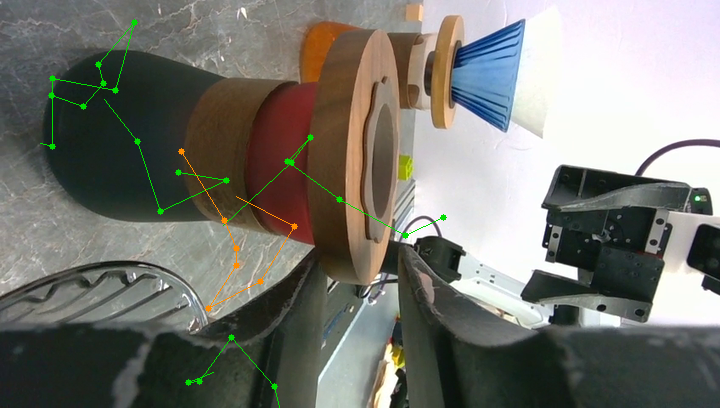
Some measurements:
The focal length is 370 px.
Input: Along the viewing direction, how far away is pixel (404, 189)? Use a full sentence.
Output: The distance from the camera to pixel (404, 189) is 85.0 cm.
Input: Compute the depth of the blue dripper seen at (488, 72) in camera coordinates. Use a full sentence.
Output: The blue dripper seen at (488, 72) appears at a camera distance of 30.1 cm.
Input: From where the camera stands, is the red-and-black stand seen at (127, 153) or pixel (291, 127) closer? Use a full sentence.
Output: Of the two, the red-and-black stand seen at (127, 153) and pixel (291, 127), the one nearest the camera is pixel (291, 127).
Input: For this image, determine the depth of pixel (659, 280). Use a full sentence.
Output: The estimated depth of pixel (659, 280) from the camera is 33.6 cm.
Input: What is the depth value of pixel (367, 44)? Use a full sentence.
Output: The depth of pixel (367, 44) is 12.0 cm.
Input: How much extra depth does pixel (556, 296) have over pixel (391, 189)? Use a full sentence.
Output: Along the optical axis, pixel (556, 296) is offset behind pixel (391, 189) by 14.0 cm.
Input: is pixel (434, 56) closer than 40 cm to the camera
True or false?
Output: true
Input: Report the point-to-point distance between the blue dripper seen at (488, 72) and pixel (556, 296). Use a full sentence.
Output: In the real scene, the blue dripper seen at (488, 72) and pixel (556, 296) are separated by 20.2 cm, point to point.
